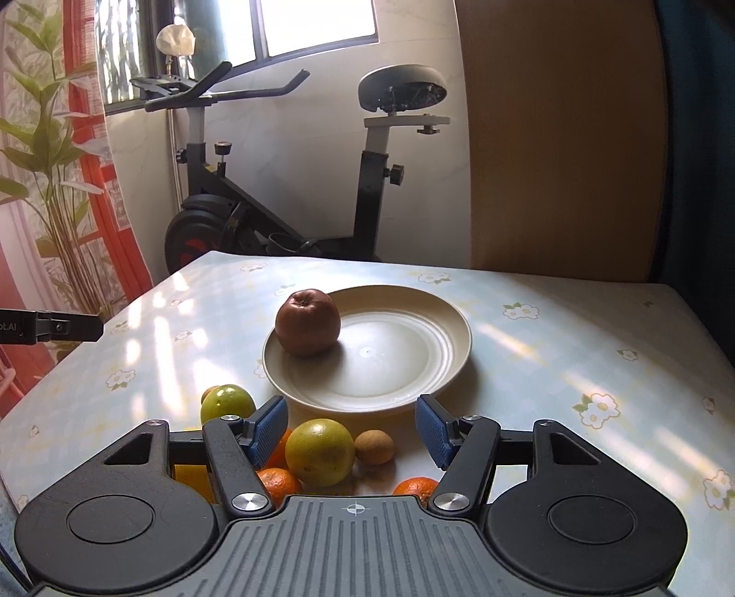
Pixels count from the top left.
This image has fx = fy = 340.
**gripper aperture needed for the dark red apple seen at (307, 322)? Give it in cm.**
Close to 6.4 centimeters.

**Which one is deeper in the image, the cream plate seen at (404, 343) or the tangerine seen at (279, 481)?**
The cream plate is the farther one.

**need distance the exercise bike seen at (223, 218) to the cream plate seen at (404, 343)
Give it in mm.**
That's roughly 861 millimeters.

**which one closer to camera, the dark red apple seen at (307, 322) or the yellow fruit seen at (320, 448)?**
Pretty sure it's the yellow fruit.

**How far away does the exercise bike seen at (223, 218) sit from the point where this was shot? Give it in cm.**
98.6 centimeters.

